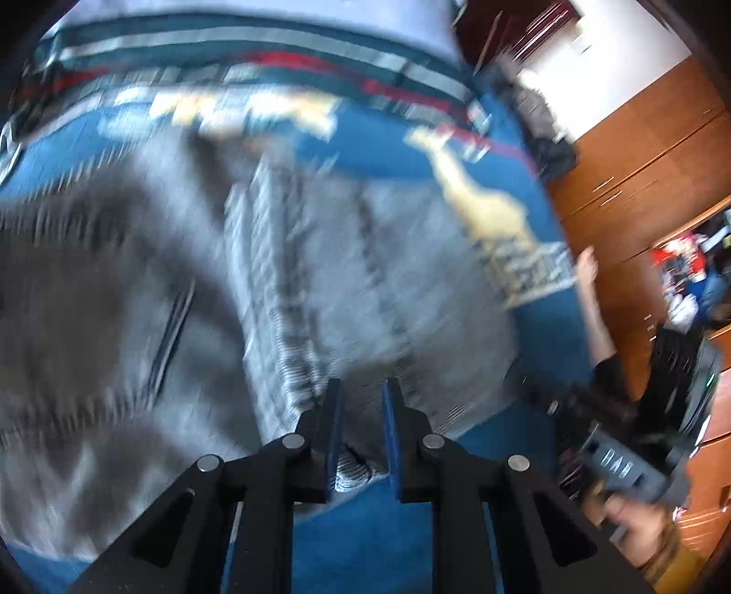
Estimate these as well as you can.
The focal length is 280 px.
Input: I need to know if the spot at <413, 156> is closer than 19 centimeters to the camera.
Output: no
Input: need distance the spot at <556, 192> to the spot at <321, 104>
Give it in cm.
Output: 150.6 centimeters
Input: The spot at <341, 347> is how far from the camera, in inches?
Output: 5.5 inches
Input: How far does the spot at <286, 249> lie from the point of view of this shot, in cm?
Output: 14.4 centimeters
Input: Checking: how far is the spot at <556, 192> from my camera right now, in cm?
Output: 114.1 centimeters
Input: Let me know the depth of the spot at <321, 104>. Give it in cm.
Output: 21.9 centimeters
